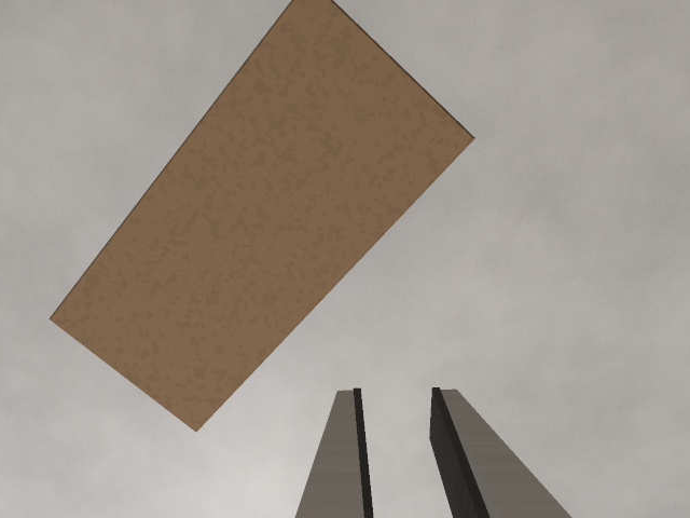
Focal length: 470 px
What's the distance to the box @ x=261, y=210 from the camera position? 6.8 inches
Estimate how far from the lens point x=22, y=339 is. 8.7 inches
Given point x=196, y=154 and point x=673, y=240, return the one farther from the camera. point x=673, y=240
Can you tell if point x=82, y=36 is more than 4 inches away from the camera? yes
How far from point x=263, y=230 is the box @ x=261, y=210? 0.3 inches
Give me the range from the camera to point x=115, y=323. 7.4 inches
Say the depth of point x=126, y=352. 7.5 inches
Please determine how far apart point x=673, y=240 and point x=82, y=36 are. 10.0 inches
